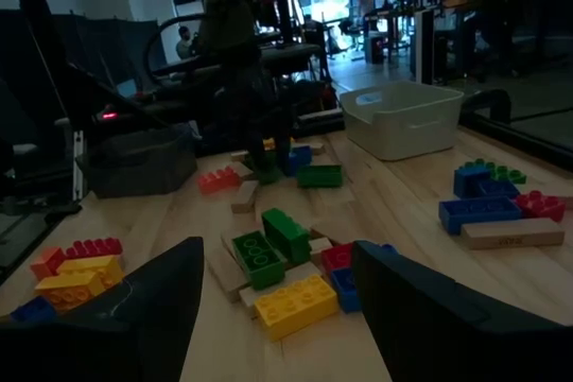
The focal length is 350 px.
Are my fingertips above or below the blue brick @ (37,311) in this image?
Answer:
above
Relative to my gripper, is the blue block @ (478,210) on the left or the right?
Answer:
right
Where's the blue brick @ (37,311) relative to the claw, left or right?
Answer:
left
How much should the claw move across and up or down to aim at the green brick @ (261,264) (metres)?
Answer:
0.000 m to the left, then 0.113 m down
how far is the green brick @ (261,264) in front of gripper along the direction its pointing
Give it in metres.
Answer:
0.172 m
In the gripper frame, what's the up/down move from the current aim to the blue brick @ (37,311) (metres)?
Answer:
0.189 m down
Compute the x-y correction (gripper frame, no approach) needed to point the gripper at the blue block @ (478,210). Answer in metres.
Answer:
0.220 m to the right, then 0.083 m down
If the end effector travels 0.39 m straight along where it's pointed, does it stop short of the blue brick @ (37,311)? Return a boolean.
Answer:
false
